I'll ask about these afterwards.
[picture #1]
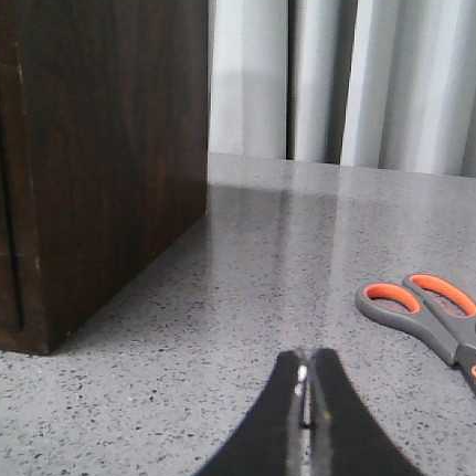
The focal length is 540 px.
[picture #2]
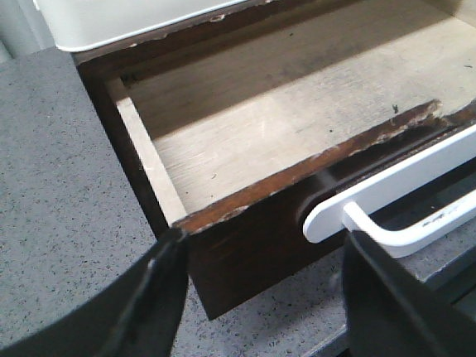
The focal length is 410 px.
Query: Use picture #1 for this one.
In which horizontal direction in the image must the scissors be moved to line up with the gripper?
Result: left
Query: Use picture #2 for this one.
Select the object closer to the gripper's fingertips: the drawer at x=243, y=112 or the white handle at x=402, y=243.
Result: white handle
